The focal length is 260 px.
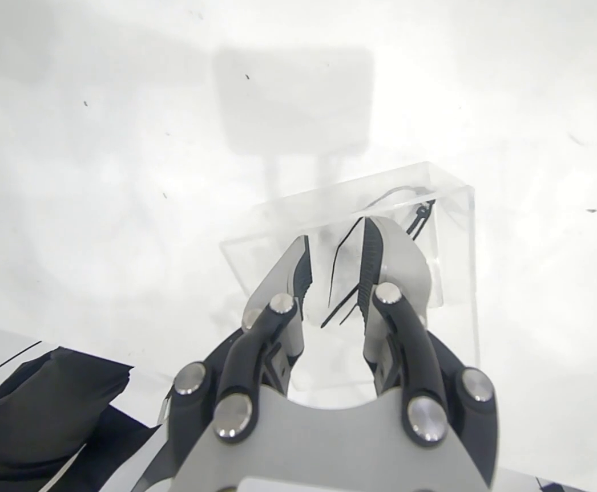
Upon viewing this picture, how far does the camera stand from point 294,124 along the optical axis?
0.114 m

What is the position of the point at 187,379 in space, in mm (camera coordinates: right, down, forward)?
(-29, 36, 76)

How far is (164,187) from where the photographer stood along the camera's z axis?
0.141 meters

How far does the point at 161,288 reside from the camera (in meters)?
0.177

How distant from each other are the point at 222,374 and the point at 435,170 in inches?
4.56

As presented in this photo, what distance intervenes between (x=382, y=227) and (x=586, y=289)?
0.133m

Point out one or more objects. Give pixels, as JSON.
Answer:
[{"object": "clear box", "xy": [456, 239]}, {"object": "black zip tie", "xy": [333, 274]}]

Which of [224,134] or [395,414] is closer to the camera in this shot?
[395,414]

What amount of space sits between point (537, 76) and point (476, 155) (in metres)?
0.034

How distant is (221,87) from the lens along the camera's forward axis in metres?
0.113

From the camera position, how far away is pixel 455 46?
3.48 inches

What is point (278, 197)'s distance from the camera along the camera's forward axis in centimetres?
13.2

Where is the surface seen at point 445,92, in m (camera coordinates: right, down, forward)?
(0.062, -0.064, 0.096)

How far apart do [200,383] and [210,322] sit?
117mm

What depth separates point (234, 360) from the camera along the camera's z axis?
7.4 cm

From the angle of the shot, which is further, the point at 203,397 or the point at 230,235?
the point at 230,235

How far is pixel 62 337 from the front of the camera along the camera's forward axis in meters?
0.219

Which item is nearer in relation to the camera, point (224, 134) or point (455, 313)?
point (224, 134)
